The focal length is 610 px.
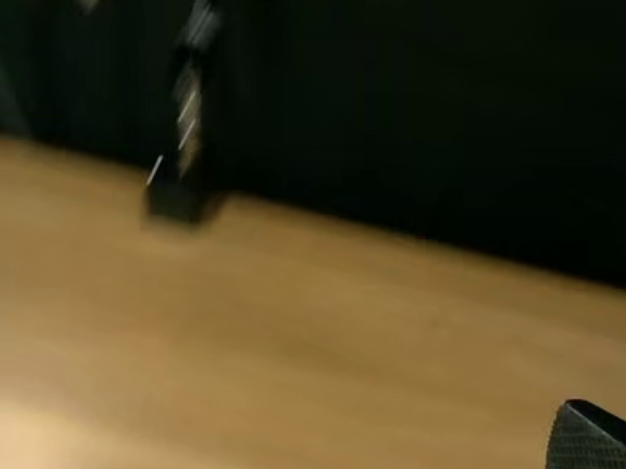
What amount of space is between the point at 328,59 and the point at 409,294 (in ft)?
0.69

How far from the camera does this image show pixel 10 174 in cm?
51.6

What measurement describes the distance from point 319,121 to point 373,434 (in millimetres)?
286

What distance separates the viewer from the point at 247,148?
598 millimetres

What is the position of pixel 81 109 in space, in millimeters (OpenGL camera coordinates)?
(-231, 125, -580)

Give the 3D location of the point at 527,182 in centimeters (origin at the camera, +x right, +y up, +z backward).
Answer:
(19.1, 4.7, -55.9)

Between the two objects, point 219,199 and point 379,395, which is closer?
point 379,395

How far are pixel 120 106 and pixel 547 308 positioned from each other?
1.379 feet

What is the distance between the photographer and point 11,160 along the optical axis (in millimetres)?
528

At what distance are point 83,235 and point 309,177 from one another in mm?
229

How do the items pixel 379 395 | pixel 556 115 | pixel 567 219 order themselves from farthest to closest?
1. pixel 567 219
2. pixel 556 115
3. pixel 379 395

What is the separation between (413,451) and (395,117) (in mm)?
283

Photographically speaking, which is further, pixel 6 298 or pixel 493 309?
pixel 493 309

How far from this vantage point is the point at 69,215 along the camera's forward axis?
49.2 cm

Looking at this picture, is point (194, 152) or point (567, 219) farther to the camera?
point (567, 219)

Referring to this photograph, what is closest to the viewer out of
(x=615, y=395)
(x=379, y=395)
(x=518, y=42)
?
(x=379, y=395)

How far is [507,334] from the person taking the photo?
470 millimetres

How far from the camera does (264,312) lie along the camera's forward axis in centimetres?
45.1

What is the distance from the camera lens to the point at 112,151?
1.949 ft

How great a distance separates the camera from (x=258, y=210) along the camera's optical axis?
52.6cm

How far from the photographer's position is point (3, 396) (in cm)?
37.5

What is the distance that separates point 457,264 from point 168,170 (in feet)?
0.83

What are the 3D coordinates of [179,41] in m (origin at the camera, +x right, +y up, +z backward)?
(-0.100, 0.146, -0.443)
